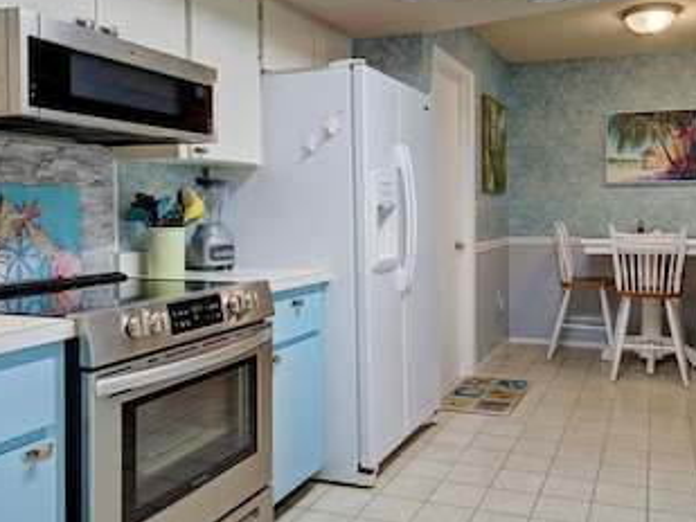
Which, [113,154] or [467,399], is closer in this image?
[113,154]

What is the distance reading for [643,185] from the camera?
5.34 m

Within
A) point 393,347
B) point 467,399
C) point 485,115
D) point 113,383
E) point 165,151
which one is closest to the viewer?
point 113,383

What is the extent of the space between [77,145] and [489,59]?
3426mm

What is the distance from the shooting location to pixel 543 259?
5575mm

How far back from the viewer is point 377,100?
2.81 meters

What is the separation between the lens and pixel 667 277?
4.36m

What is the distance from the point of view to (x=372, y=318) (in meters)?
2.82

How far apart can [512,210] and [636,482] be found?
10.5 feet

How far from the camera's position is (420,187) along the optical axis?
327 centimetres

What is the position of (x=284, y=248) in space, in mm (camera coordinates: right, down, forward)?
(-254, -56, 2908)

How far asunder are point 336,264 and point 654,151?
357 centimetres

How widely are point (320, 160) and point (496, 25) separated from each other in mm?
2306

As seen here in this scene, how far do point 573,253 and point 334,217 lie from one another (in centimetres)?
324

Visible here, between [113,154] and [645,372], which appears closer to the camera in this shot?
[113,154]

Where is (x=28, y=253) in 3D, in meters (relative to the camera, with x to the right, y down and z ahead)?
(-0.98, -0.03, 2.22)

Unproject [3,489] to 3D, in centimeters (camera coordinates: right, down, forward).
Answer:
(-70, 46, 148)

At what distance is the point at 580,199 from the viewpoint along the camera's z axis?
18.1ft

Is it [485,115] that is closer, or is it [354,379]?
[354,379]

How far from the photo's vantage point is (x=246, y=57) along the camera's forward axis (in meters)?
2.80

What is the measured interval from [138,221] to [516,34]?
123 inches

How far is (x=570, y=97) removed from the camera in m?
5.47

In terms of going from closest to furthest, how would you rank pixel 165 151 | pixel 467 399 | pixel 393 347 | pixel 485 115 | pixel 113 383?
pixel 113 383 → pixel 165 151 → pixel 393 347 → pixel 467 399 → pixel 485 115
